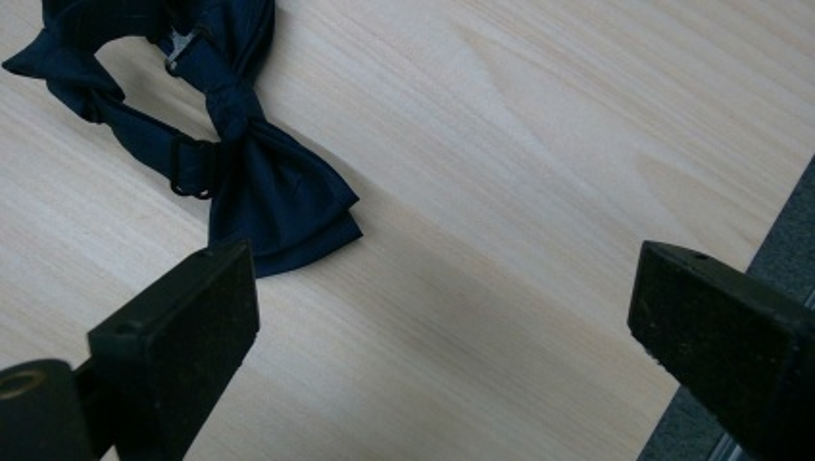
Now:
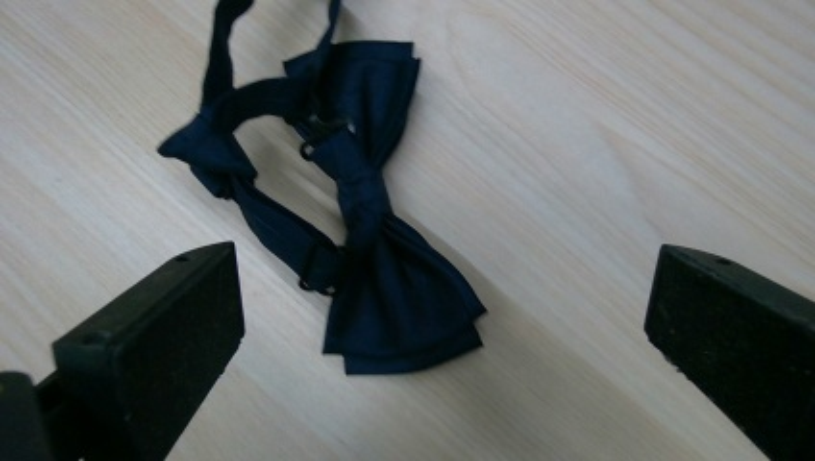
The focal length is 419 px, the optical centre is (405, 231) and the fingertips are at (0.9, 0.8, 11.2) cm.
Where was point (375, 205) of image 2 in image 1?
[241, 109]
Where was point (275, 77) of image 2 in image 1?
out of view
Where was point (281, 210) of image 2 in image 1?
[145, 118]
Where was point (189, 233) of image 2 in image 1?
[67, 165]
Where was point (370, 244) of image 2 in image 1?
[240, 148]
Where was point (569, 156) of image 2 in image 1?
[432, 56]
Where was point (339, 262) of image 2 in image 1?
[204, 158]
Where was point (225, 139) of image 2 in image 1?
[79, 53]
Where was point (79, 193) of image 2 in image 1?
out of view
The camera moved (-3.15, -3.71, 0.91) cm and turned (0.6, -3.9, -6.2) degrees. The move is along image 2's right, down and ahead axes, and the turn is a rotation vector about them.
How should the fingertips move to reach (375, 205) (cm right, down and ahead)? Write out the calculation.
Same point in image 1: (241, 109)
Lens distortion: small
Without the rotation = (241, 109) rotated by (-0.6, 3.9, 6.2) degrees = (287, 101)
Shift in y = 101 − 205 = -104 px
Pixels from centre = 101 − 231 = -130 px
Depth = (focal length × move down − pixels from centre × move ahead) / shift = (419 × (-3.71) − (-130) × 0.91) / (-104) = (-1554.49 − (-118.3)) / (-104) = -1436.19 / (-104) = 13.8 cm
Right of the camera = (x − centre x) × depth / focal length = (375 − 405) × 13.8 / 419 = -1.0 cm
Down from the camera = (y − centre y) × depth / focal length = (205 − 231) × 13.8 / 419 = -0.9 cm
Offset = (right, down, depth) − fingertips = (-1.0, -0.9, 13.8) − (0.9, 0.8, 11.2) = (-1.9, -1.7, 2.6) cm
Between the fingers? no
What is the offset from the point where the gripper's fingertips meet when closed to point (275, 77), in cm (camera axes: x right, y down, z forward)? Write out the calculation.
Same point in image 1: out of view, so can't triangulate
Depth ≈ 14.3 cm
Right of the camera = (x − centre x) × depth / focal length = (275 − 405) × 14.3 / 419 = -4.4 cm
Down from the camera = (y − centre y) × depth / focal length = (77 − 231) × 14.3 / 419 = -5.3 cm
Offset = (right, down, depth) − fingertips = (-4.4, -5.3, 14.3) − (0.9, 0.8, 11.2) = (-5.3, -6.1, 3.1) cm
Between the fingers? no
